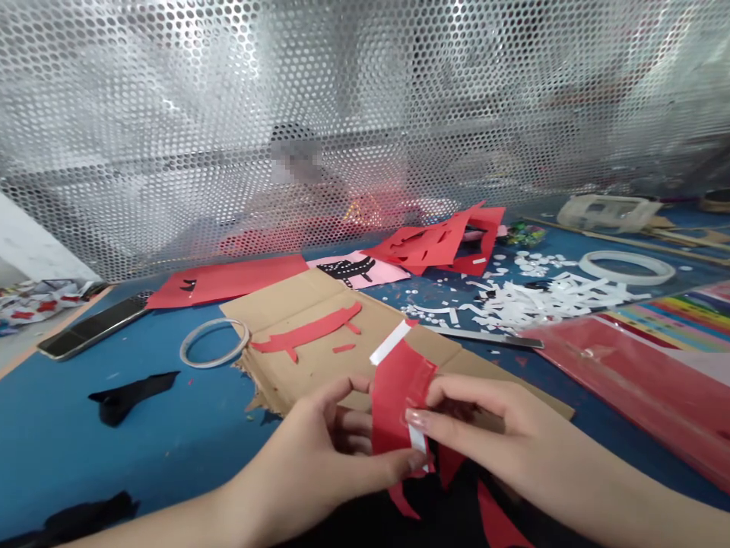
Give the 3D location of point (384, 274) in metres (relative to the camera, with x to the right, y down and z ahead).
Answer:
(0.031, 0.001, 0.422)

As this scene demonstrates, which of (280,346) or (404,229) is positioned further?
(404,229)

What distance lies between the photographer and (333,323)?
1.028 ft

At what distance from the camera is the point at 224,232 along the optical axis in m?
0.499

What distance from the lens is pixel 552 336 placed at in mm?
284

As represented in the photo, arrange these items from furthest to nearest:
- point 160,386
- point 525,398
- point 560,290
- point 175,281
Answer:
point 175,281 > point 560,290 > point 160,386 > point 525,398

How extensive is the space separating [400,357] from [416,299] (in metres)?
0.204

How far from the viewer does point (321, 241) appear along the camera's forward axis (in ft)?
1.797

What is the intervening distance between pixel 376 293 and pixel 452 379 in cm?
22.6

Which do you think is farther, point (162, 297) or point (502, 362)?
point (162, 297)

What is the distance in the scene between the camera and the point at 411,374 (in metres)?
0.163

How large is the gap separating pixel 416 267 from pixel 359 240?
198mm

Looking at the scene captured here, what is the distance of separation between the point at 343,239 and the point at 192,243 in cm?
33.3

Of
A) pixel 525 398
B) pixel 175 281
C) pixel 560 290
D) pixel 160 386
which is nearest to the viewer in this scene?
pixel 525 398

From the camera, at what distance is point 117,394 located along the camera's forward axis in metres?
0.227

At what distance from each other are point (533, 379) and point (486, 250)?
9.76 inches

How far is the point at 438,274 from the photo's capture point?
422 millimetres

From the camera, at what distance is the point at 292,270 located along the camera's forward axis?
453mm

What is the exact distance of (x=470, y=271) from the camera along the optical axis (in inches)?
16.32

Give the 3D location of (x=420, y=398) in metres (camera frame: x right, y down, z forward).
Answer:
(0.034, 0.104, 0.159)

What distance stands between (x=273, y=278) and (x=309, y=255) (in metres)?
0.122

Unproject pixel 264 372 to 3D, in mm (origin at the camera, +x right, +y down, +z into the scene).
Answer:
(-109, 140, 250)
